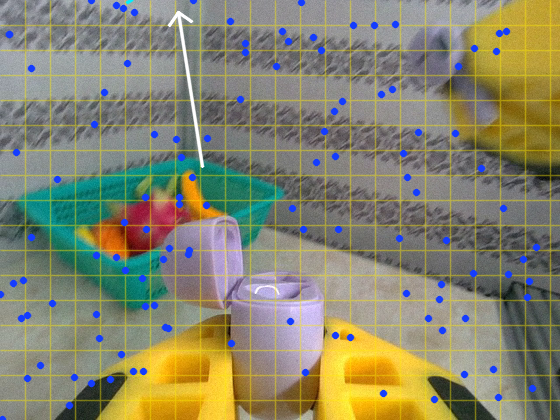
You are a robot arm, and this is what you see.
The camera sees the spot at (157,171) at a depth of 0.68 metres.
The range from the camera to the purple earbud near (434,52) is 0.09 metres.
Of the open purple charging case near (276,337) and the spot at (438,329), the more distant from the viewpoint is the spot at (438,329).
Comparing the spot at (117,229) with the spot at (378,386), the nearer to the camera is the spot at (378,386).
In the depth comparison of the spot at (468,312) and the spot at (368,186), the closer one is the spot at (468,312).
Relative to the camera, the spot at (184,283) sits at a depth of 0.08 metres.
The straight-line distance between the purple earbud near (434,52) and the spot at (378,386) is 0.08 metres.
